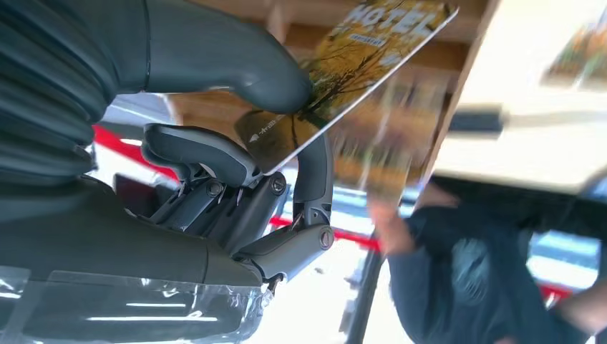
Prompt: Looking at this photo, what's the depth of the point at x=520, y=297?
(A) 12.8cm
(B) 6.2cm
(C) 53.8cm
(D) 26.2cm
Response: C

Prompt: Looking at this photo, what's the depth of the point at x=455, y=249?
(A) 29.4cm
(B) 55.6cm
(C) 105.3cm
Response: B

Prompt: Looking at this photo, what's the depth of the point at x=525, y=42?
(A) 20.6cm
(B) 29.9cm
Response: A

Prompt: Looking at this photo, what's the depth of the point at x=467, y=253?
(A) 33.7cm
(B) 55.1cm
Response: B

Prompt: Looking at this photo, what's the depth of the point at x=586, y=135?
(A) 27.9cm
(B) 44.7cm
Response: A

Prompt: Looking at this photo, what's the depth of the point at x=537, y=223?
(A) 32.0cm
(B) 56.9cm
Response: B

